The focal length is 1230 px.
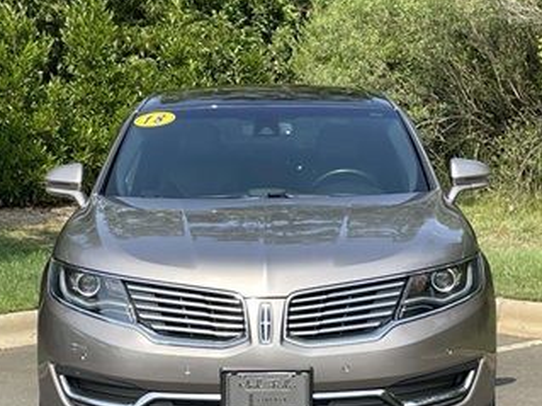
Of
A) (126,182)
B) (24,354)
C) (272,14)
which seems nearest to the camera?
(126,182)

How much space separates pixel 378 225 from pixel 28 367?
134 inches

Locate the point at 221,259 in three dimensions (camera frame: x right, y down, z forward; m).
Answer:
(-0.20, 0.22, 4.89)

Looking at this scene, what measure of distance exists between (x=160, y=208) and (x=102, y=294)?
820 mm

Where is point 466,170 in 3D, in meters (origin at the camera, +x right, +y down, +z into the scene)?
(0.98, -0.16, 6.20)

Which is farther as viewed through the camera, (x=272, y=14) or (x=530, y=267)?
(x=272, y=14)

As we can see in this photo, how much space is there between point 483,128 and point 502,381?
32.6ft

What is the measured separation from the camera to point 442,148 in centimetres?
1715

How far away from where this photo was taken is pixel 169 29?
672 inches

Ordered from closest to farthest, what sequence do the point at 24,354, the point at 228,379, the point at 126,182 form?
the point at 228,379 → the point at 126,182 → the point at 24,354

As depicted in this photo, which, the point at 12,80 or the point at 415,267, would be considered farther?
the point at 12,80

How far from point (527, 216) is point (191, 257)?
10.4 meters

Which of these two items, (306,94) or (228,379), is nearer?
(228,379)

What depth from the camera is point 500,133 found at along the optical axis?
664 inches

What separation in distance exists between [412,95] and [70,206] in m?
4.83

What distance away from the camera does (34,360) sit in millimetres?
8023

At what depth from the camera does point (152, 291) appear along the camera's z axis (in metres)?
4.86

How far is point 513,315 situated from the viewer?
9074 millimetres

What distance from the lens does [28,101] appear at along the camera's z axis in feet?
52.5

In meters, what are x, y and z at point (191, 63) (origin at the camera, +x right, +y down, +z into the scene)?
(-1.09, -1.90, 16.87)

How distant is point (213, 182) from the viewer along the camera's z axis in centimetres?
605

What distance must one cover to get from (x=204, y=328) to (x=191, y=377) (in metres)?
0.21

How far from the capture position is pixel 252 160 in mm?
6180
